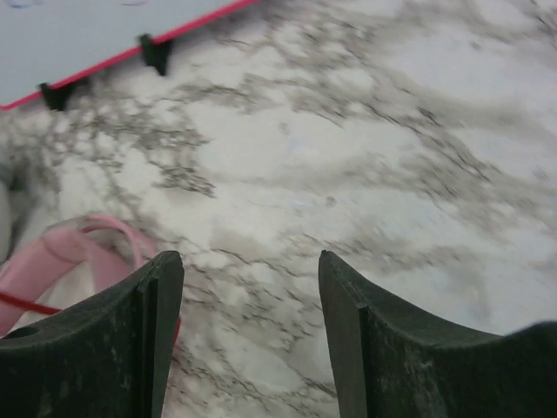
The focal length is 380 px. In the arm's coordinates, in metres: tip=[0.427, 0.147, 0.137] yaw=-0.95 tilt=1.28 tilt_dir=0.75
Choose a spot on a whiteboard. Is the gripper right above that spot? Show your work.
Whiteboard: at (28, 43)
Spot straight below the gripper: (330, 302)
Error right in the image ≈ -0.311 m
Error up in the image ≈ 0.301 m
Image right, in the arm's axes = (cos(yaw), sin(yaw)) = (cos(-0.95), sin(-0.95)) = (0.582, -0.813)
Image up, in the arm's axes = (-sin(yaw), cos(yaw)) = (0.813, 0.582)
Move = error right × image right + error up × image up = -0.311 × (0.582, -0.813) + 0.301 × (0.813, 0.582) = (0.064, 0.428) m
Target = tip + move = (0.427, 0.147) + (0.064, 0.428) = (0.491, 0.575) m
Length of the move = √(0.064² + 0.428²) = 0.433 m
Lined up (within 0.02 m)? 0.433 ≥ 0.02, so no
